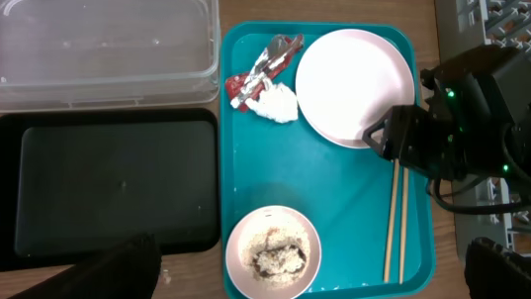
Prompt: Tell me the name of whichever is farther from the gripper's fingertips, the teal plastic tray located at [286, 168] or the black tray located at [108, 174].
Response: the black tray

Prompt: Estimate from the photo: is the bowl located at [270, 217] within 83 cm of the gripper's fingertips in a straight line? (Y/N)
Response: Y

